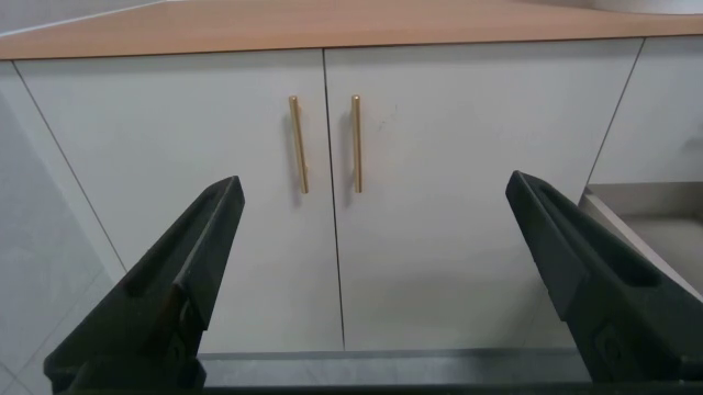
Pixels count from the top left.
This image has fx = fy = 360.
Range to the cabinet doors at column 328, row 219?
(A) 30 cm (B) 56 cm

(B) 56 cm

Give me the range from the camera to pixel column 185, row 91.
(A) 45 cm (B) 26 cm (C) 78 cm

(A) 45 cm

How much larger is the depth of pixel column 183, row 182 than that of pixel column 93, row 66?
(A) 13 cm (B) 9 cm

(B) 9 cm

distance camera pixel column 288, row 71
(A) 73 cm (B) 206 cm (C) 43 cm (D) 122 cm

(C) 43 cm

Find the distance between pixel column 70, row 126 and the camera.
(A) 169 cm (B) 318 cm (C) 47 cm (D) 89 cm

(C) 47 cm

need distance pixel column 70, row 126 to pixel column 93, row 66
(A) 4 cm (B) 6 cm (C) 10 cm (D) 16 cm

(C) 10 cm

Estimate the distance from the camera to pixel column 588, row 100.
(A) 23 cm (B) 46 cm

(B) 46 cm

Find out if pixel column 287, row 195 is farther than 97 cm from the camera
(A) No (B) Yes

(A) No

